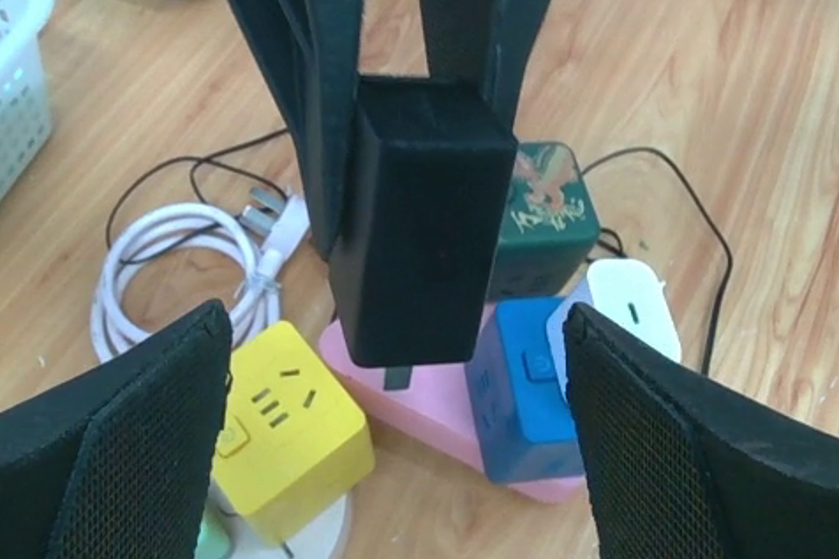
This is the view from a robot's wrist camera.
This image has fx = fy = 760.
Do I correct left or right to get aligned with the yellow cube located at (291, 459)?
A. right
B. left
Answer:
B
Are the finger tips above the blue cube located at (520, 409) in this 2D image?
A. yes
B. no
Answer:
A
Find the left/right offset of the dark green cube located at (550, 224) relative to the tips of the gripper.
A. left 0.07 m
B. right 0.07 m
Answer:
B
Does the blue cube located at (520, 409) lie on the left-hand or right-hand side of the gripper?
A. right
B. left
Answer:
A
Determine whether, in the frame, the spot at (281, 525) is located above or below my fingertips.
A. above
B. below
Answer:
B
